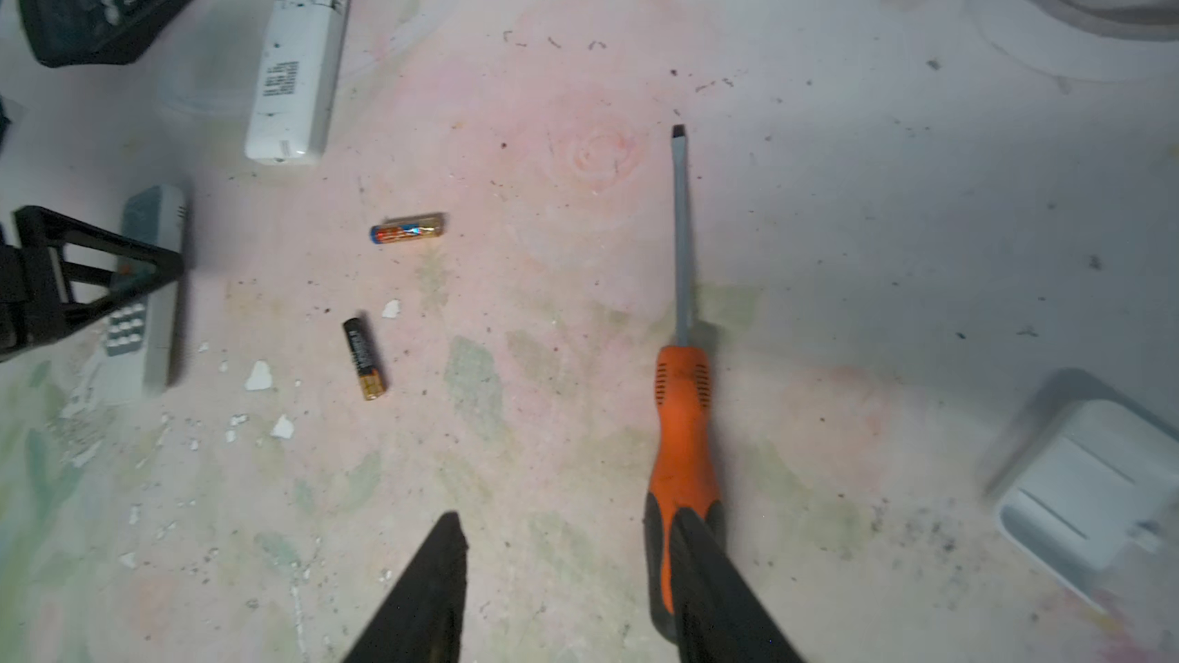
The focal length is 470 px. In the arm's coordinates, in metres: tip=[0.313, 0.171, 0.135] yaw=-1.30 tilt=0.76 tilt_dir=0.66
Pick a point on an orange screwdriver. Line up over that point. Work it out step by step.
Orange screwdriver: at (683, 431)
Where the gripper would land: (649, 451)
Error right in the picture ~ 0.018 m
Error up in the picture ~ 0.011 m
Picture right, in the arm's axes = (cos(yaw), sin(yaw)) = (cos(-1.30), sin(-1.30)) = (0.267, -0.964)
Picture up, in the arm's axes = (-sin(yaw), cos(yaw)) = (0.964, 0.267)
Move = error right * picture right + error up * picture up = 0.018 * (0.267, -0.964) + 0.011 * (0.964, 0.267) = (0.015, -0.014) m
New position = tip + move = (0.313, 0.171) + (0.015, -0.014) = (0.328, 0.157) m
Length of the move = sqrt(0.015**2 + (-0.014)**2) = 0.021 m
Lined up already (within 0.02 m)? 0.021 >= 0.02, so no
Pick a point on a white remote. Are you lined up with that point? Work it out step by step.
White remote: at (300, 62)
Where the gripper would land: (649, 451)
Error right in the picture ~ -0.207 m
Error up in the picture ~ 0.214 m
Picture right, in the arm's axes = (cos(yaw), sin(yaw)) = (cos(-1.30), sin(-1.30)) = (0.267, -0.964)
Picture up, in the arm's axes = (-sin(yaw), cos(yaw)) = (0.964, 0.267)
Move = error right * picture right + error up * picture up = -0.207 * (0.267, -0.964) + 0.214 * (0.964, 0.267) = (0.151, 0.257) m
New position = tip + move = (0.313, 0.171) + (0.151, 0.257) = (0.464, 0.428) m
Length of the move = sqrt(0.151**2 + 0.257**2) = 0.298 m
Lined up (within 0.02 m)? 0.298 >= 0.02, so no
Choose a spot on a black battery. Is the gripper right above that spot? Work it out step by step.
Black battery: at (365, 369)
Where the gripper would land: (649, 451)
Error right in the picture ~ -0.149 m
Error up in the picture ~ 0.035 m
Picture right, in the arm's axes = (cos(yaw), sin(yaw)) = (cos(-1.30), sin(-1.30)) = (0.267, -0.964)
Picture up, in the arm's axes = (-sin(yaw), cos(yaw)) = (0.964, 0.267)
Move = error right * picture right + error up * picture up = -0.149 * (0.267, -0.964) + 0.035 * (0.964, 0.267) = (-0.006, 0.153) m
New position = tip + move = (0.313, 0.171) + (-0.006, 0.153) = (0.307, 0.324) m
Length of the move = sqrt((-0.006)**2 + 0.153**2) = 0.153 m
Lined up (within 0.02 m)? 0.153 >= 0.02, so no
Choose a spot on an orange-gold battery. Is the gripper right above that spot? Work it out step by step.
Orange-gold battery: at (409, 231)
Where the gripper would land: (649, 451)
Error right in the picture ~ -0.124 m
Error up in the picture ~ 0.105 m
Picture right, in the arm's axes = (cos(yaw), sin(yaw)) = (cos(-1.30), sin(-1.30)) = (0.267, -0.964)
Picture up, in the arm's axes = (-sin(yaw), cos(yaw)) = (0.964, 0.267)
Move = error right * picture right + error up * picture up = -0.124 * (0.267, -0.964) + 0.105 * (0.964, 0.267) = (0.068, 0.148) m
New position = tip + move = (0.313, 0.171) + (0.068, 0.148) = (0.381, 0.319) m
Length of the move = sqrt(0.068**2 + 0.148**2) = 0.163 m
Lined up (within 0.02 m)? 0.163 >= 0.02, so no
